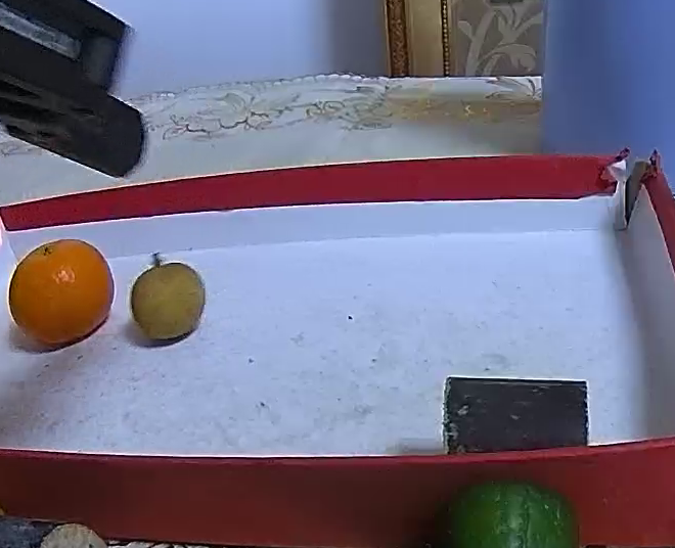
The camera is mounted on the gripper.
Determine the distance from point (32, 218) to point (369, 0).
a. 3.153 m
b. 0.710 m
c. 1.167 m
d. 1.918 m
b.
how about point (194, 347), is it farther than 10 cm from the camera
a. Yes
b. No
a.
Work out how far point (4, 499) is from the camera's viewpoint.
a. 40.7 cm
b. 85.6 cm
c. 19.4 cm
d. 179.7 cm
c.
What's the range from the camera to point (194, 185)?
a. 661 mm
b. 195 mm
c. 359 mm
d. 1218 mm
c.
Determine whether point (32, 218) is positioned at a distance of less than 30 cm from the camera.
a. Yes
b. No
b.
